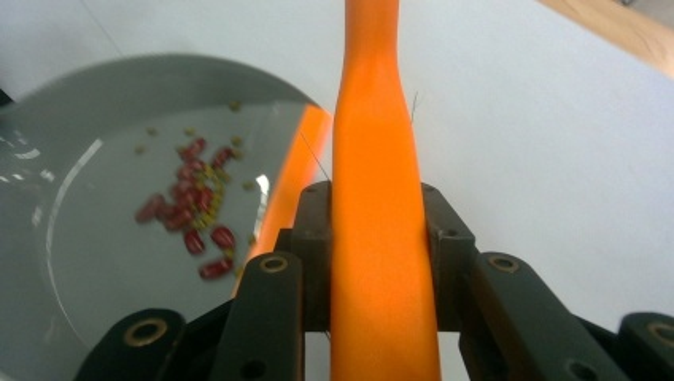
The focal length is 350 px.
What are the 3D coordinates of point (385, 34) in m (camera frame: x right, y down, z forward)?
(0.015, -0.049, 0.108)

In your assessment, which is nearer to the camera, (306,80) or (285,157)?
(285,157)

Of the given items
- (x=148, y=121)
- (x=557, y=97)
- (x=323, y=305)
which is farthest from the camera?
(x=557, y=97)

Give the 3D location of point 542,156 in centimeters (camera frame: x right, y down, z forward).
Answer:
(12.7, -2.1, 21.2)

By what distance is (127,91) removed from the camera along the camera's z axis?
0.215 meters

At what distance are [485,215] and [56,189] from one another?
238 mm

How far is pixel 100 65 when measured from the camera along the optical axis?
198 mm

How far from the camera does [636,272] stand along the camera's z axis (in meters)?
0.179

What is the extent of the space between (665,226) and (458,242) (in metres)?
0.196

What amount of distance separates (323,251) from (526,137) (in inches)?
7.61

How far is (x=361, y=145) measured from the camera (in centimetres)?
9.5

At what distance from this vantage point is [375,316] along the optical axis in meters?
0.072

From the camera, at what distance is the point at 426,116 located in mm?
223

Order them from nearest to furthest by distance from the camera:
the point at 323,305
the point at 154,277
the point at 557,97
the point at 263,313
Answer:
the point at 263,313, the point at 323,305, the point at 154,277, the point at 557,97

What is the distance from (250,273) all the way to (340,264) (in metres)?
0.021

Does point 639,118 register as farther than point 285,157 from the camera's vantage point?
Yes

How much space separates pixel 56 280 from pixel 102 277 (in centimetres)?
2.1

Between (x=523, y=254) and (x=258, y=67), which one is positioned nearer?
(x=523, y=254)

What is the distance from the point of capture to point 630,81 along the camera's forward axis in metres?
0.246

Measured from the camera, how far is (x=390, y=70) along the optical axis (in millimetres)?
110

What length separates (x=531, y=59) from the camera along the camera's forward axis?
0.830ft

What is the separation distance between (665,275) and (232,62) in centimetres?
26.8

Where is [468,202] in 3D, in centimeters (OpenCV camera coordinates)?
(7.4, 0.7, 19.5)
